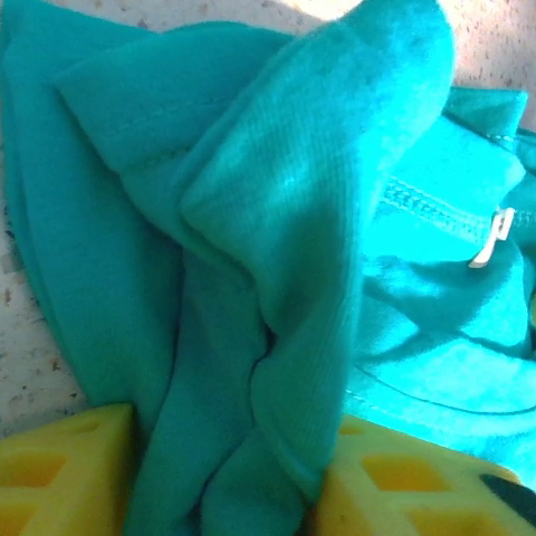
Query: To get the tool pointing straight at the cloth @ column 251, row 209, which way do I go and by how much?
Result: Right 0.5 centimeters; up 5.1 centimeters.
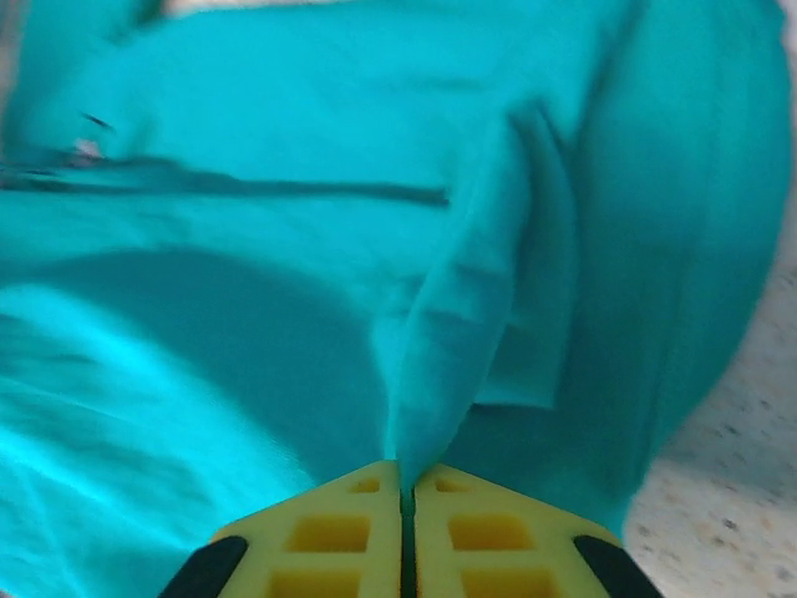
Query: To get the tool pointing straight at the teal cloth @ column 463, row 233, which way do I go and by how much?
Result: Right 1.7 centimeters; up 2.7 centimeters.
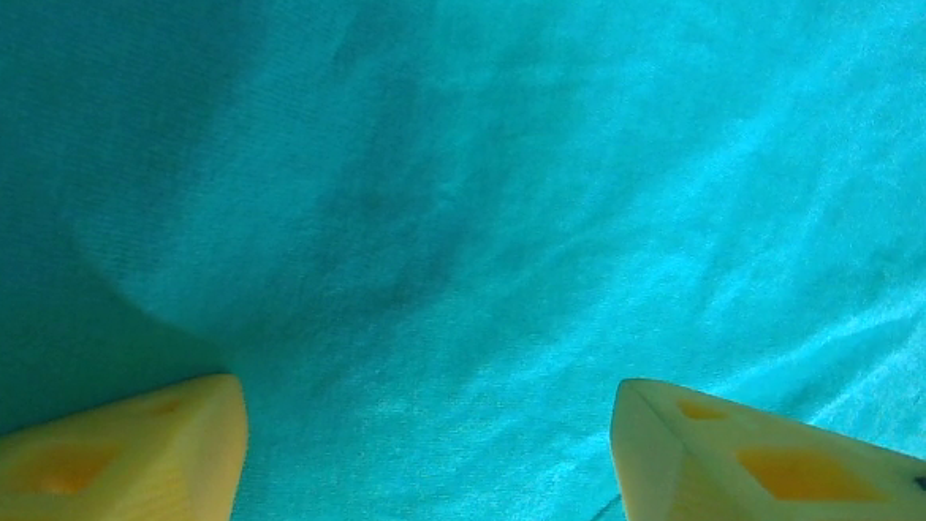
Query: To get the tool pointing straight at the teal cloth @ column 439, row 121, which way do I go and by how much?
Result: Right 0.1 centimeters; up 3.6 centimeters.
